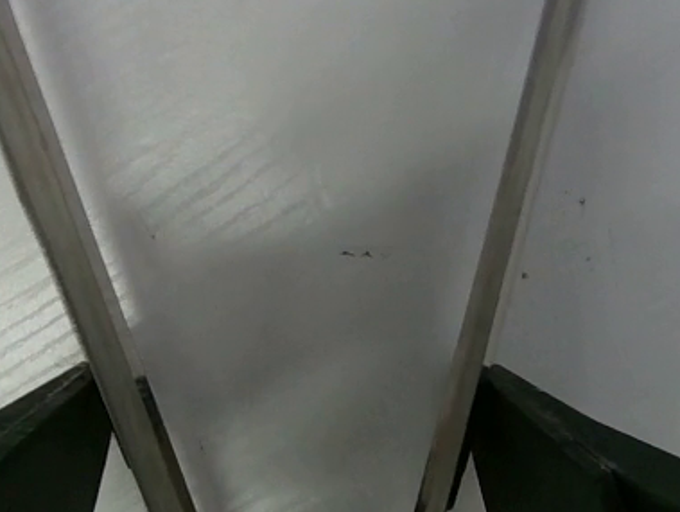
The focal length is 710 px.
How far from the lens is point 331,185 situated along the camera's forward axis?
14.7cm

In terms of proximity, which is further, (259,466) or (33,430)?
(259,466)

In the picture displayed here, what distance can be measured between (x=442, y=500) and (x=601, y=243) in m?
0.064

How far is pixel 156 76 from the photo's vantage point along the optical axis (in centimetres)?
14.4

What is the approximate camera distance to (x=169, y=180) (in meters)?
0.146

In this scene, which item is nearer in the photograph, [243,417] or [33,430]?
[33,430]

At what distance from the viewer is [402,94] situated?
0.477 feet

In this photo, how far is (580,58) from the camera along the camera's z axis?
146 mm

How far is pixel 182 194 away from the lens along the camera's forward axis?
146mm

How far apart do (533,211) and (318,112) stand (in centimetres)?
4.8

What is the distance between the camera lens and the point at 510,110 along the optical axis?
0.480 ft

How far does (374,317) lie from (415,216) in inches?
0.89

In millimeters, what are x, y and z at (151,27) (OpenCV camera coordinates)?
(-38, -46, 143)

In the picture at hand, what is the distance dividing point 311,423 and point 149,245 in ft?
0.169

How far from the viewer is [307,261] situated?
148 mm

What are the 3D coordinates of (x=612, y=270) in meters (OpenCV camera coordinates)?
(0.056, 0.003, 0.150)

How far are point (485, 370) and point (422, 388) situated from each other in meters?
0.018

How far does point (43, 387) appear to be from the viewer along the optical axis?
0.406 feet

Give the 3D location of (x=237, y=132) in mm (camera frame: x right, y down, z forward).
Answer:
(-21, -25, 145)
